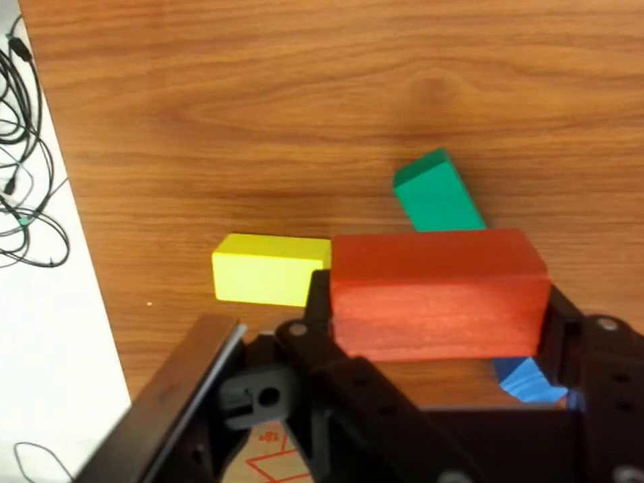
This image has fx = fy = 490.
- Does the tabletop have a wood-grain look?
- Yes, it does
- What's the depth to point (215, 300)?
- Roughly 31.0 cm
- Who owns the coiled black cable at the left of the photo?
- The photo can't show who owns the cable.
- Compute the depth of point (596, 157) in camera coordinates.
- Roughly 23.6 cm
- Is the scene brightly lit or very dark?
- Brightly lit
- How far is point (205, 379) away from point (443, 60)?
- Roughly 19.2 cm
